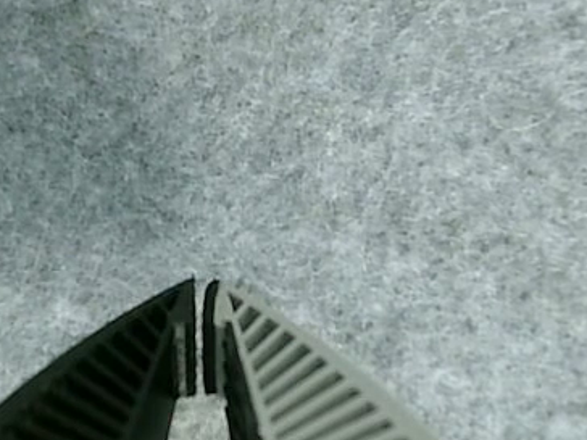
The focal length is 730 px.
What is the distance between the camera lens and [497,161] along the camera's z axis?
141 millimetres

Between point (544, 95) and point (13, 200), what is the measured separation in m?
0.100

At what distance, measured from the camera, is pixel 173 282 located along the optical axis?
0.138 meters

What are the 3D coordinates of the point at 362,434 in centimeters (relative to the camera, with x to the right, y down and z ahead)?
(0.8, 2.6, 9.1)

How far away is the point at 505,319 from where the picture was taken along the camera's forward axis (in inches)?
5.70

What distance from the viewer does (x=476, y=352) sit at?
0.145m

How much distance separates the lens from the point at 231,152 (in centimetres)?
13.6

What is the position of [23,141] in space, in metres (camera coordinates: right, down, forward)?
(-0.050, -0.015, 0.132)

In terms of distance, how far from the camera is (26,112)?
13.2 cm

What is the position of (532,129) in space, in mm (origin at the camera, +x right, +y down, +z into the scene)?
(44, -17, 141)

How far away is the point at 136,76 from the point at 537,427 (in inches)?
4.00

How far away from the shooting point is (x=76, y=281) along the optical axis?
136 millimetres

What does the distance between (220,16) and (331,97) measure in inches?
1.00

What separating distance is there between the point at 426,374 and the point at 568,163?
4.8cm

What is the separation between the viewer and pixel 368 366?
0.472 feet

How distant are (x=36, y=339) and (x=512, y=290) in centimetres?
9.1

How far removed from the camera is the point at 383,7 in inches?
5.33

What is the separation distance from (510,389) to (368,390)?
5.8 cm
